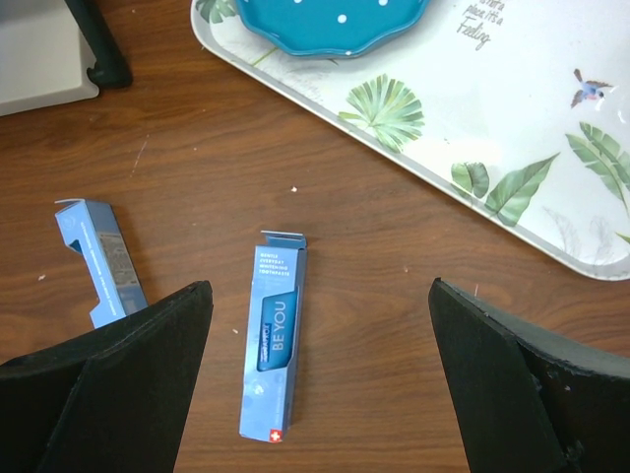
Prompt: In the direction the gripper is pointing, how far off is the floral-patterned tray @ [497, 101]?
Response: Looks like 21.0 cm.

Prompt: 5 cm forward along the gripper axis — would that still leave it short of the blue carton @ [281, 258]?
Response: yep

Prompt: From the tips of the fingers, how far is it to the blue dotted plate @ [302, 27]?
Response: Approximately 27.4 cm.

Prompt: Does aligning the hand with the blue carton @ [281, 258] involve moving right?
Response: nope

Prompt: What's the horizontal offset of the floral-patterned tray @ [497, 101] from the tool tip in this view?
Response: From here, 14.5 cm to the right.

